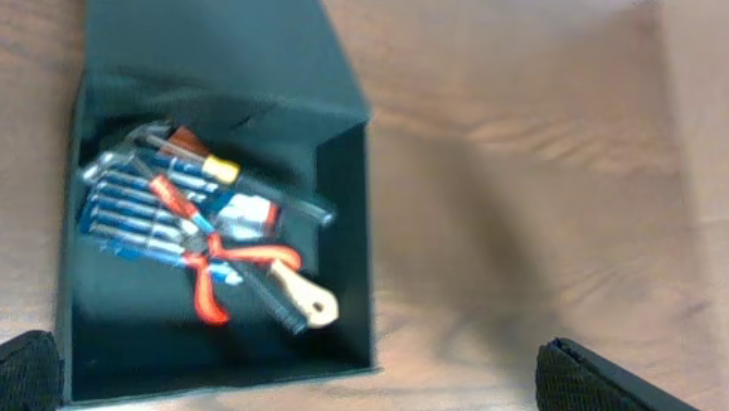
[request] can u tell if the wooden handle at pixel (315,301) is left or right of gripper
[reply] Right
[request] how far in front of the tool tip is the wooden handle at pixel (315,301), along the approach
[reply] 0.217 metres
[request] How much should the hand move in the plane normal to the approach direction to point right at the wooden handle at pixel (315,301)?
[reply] Right 0.011 metres, down 0.160 metres
